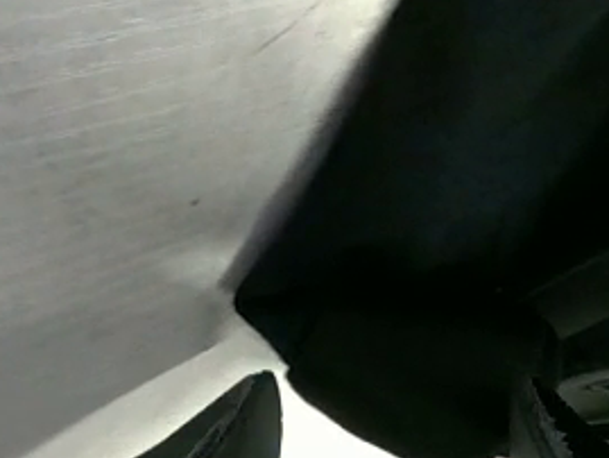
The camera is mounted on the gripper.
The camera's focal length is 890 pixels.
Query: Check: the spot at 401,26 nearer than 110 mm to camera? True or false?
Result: false
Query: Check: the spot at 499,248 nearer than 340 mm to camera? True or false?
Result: true
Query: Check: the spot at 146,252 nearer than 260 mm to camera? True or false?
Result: true
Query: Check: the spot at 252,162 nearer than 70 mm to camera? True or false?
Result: false
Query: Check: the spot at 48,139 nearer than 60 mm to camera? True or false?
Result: false
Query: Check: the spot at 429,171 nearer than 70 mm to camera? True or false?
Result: false
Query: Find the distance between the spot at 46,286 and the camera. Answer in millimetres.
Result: 122 mm
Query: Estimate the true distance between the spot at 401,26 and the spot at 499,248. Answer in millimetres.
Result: 58 mm
